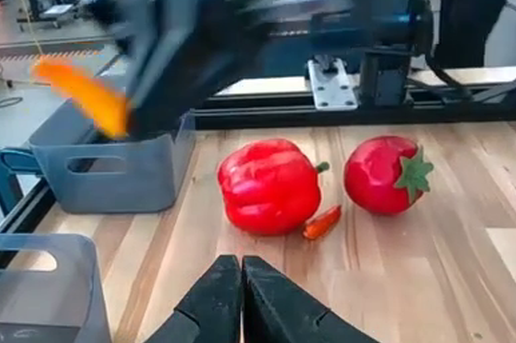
How far is the small orange chilli at x=321, y=224 located from the tomato at x=385, y=171?
[A] 68 mm
[B] 12 mm
[C] 38 mm
[D] 21 mm
[A] 68 mm
What's the tomato at x=385, y=171's width?
[A] 121 mm
[B] 67 mm
[B] 67 mm
Say the depth of the small orange chilli at x=321, y=224.
[A] 169 mm
[B] 369 mm
[C] 803 mm
[D] 78 mm
[B] 369 mm
Range to the tomato at x=385, y=171?
[A] 606 mm
[B] 353 mm
[B] 353 mm
